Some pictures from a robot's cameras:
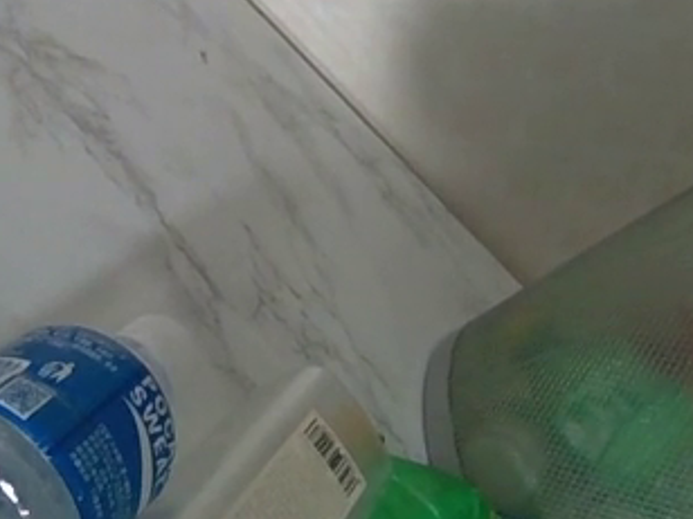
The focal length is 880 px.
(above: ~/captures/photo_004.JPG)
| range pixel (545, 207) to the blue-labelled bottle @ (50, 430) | 48.2 cm. |
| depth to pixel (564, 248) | 66.5 cm. |
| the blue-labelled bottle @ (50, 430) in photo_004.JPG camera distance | 22.1 cm. |
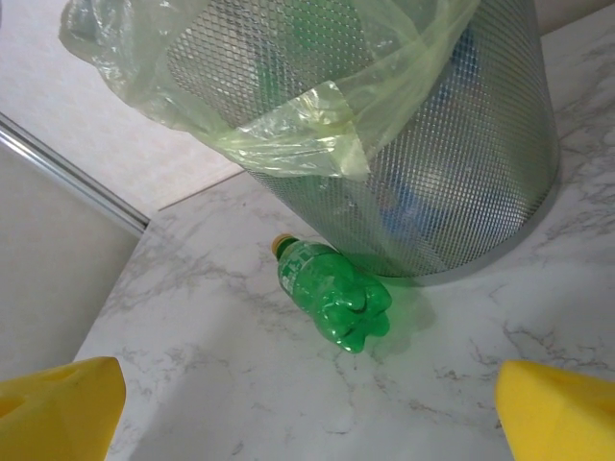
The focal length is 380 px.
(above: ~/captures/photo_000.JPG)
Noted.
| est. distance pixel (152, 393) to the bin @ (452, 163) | 43.2 cm. |
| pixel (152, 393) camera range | 45.7 cm. |
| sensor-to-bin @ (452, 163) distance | 21.5 cm. |
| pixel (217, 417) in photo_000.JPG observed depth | 37.0 cm. |
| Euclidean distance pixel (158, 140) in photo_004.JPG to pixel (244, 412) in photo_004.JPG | 15.2 cm. |
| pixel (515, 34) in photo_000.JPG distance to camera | 19.6 cm. |
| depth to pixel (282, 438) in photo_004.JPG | 29.9 cm. |
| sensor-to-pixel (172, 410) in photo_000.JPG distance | 41.7 cm. |
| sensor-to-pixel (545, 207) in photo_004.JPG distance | 64.5 cm. |
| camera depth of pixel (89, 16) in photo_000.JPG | 15.5 cm. |
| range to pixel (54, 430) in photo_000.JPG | 6.9 cm. |
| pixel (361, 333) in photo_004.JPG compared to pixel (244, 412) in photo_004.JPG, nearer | Pixel (244, 412) in photo_004.JPG. |
